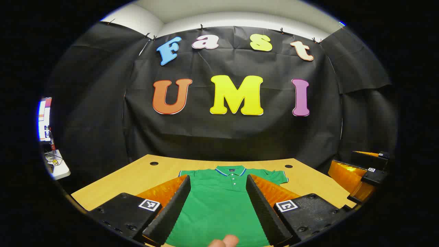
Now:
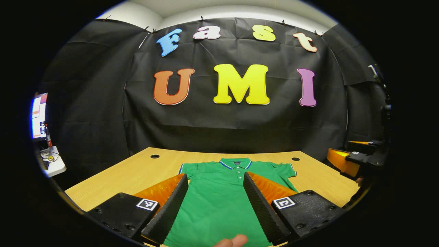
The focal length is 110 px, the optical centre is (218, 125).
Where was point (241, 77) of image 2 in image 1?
[237, 88]
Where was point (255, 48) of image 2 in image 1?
[251, 58]
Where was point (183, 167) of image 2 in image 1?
[181, 173]
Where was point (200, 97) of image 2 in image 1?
[197, 107]
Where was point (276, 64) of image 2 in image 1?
[272, 74]
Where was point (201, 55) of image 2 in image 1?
[199, 65]
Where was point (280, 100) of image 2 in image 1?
[274, 111]
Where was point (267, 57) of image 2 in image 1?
[263, 67]
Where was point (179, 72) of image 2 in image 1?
[177, 82]
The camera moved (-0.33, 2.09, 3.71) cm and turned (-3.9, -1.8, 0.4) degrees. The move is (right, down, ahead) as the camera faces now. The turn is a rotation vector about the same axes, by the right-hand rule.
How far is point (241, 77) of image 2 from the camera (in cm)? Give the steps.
Same point in image 1: (237, 88)
Lens distortion: too large to triangulate
Estimated depth ~ 62.1 cm
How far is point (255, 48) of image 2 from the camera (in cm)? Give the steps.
Same point in image 1: (251, 58)
Lens distortion: too large to triangulate
Estimated depth ~ 59.1 cm
